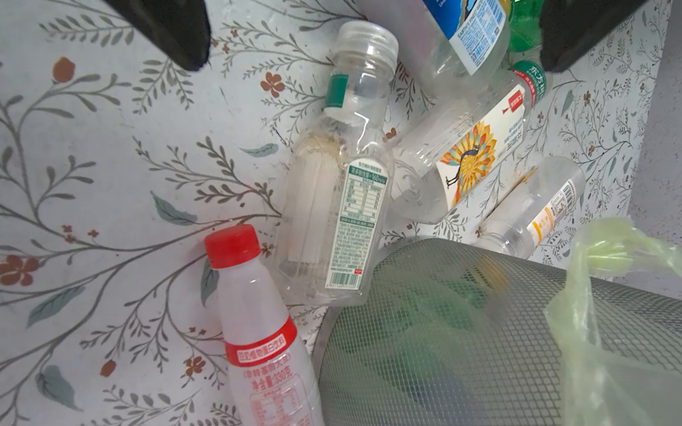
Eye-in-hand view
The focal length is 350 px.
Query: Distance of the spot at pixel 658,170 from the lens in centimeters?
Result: Estimated at 60.8cm.
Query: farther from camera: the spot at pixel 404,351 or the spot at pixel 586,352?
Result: The spot at pixel 404,351, by depth.
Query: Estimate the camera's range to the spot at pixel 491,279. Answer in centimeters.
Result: That's 21.6cm.
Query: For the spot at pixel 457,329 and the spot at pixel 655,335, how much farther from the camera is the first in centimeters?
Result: Close to 6.2cm.
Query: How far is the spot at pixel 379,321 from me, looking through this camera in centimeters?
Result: It's about 24.3cm away.
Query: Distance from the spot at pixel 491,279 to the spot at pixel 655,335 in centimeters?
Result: Looks like 9.0cm.
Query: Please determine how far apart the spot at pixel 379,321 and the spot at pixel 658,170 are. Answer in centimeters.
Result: roughly 69.7cm
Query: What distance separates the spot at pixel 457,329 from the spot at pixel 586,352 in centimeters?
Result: Somewhere around 7.8cm.
